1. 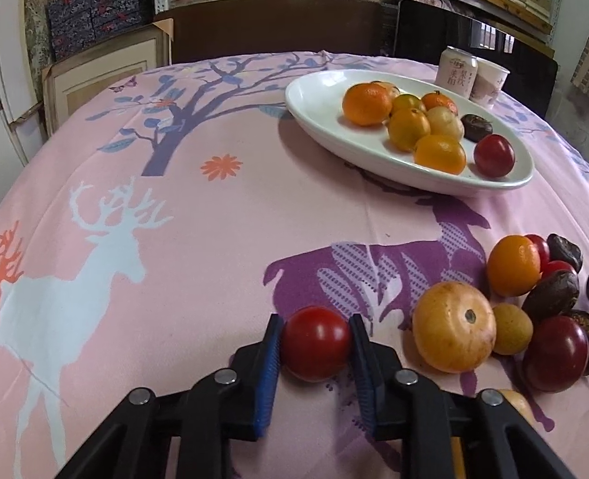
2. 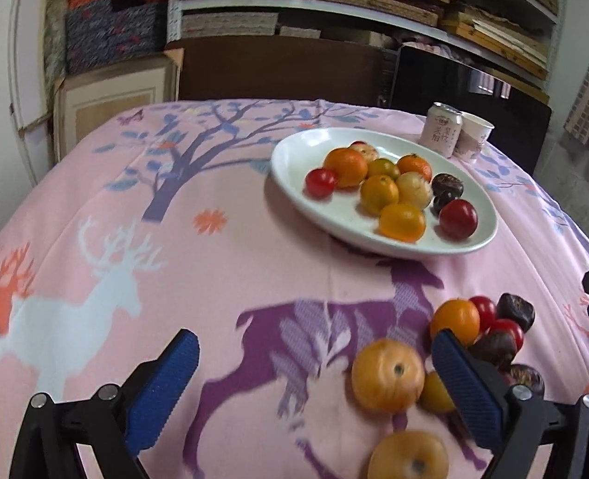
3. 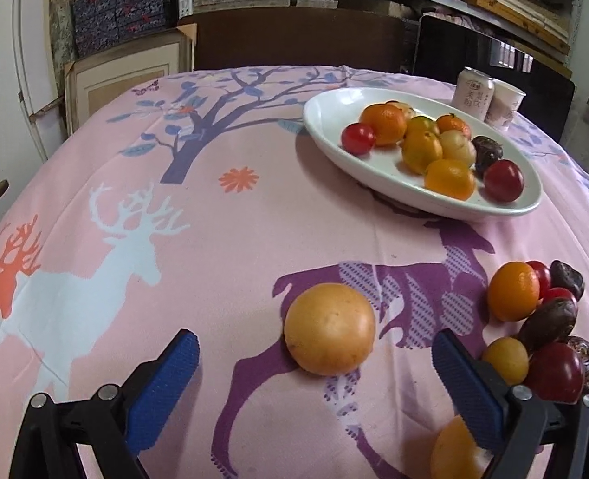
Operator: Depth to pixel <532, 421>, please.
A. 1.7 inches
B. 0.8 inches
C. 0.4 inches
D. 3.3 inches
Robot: A
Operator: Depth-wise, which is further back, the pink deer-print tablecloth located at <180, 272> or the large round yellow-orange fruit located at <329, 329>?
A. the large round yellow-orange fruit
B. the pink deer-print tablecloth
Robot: B
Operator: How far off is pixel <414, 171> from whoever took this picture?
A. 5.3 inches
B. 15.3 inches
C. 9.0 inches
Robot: C
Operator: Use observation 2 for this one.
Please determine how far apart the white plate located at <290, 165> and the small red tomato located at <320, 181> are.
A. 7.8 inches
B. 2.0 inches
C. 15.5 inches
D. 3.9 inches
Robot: B
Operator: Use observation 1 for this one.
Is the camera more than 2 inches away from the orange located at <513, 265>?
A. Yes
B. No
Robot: A
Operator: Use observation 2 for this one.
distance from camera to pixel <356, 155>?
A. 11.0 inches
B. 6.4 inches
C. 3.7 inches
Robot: A
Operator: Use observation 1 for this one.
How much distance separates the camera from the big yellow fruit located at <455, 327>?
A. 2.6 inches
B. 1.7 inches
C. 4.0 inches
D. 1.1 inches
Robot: C
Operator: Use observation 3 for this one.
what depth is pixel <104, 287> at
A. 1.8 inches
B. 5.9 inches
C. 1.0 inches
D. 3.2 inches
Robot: B
